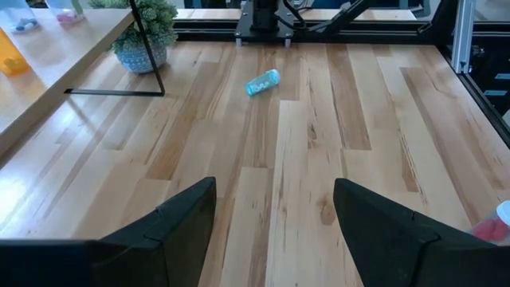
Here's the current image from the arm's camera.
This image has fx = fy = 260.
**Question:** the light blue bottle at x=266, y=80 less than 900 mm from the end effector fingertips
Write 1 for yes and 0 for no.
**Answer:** 1

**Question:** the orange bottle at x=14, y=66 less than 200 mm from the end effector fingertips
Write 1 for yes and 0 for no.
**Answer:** 0

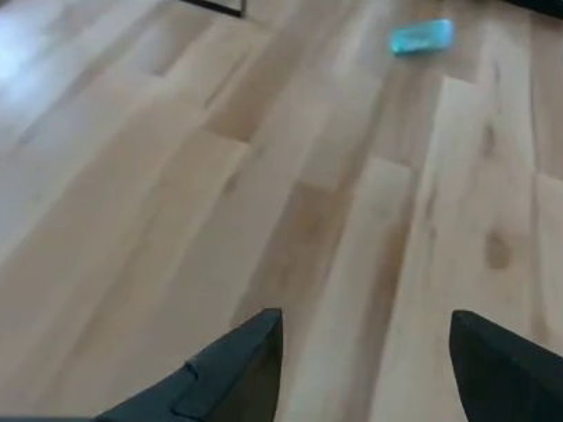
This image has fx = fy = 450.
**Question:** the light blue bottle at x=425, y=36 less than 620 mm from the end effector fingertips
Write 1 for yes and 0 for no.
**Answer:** 1

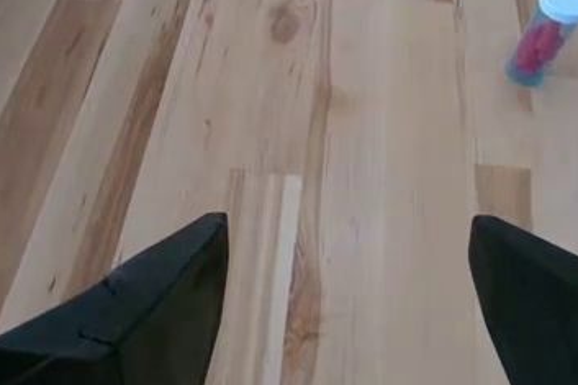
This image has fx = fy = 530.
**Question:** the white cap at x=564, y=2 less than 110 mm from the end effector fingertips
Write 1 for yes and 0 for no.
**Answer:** 0

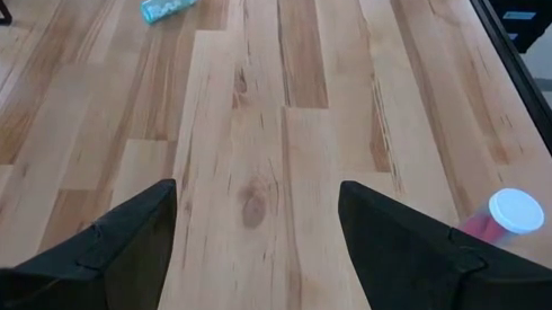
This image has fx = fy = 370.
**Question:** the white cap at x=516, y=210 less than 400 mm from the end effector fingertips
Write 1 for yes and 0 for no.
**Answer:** 1

